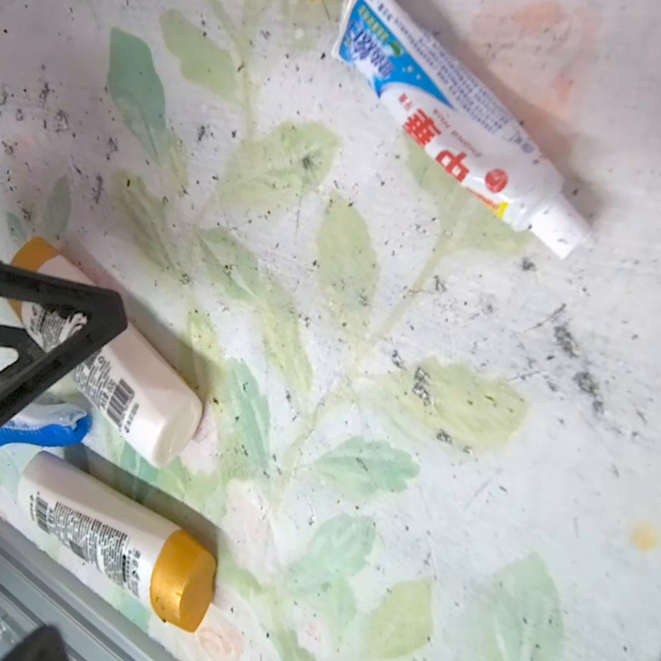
For my lab report, what is the width of the toothpaste tube at [457, 114]? (Unit: inches)
~1.0 inches

What's the end-to-end length of the toothpaste tube at [457, 114]? (Unit: inches)
~3.8 inches

What distance separates the toothpaste tube at [457, 114] from the camera? (Unit: inches)
~6.9 inches

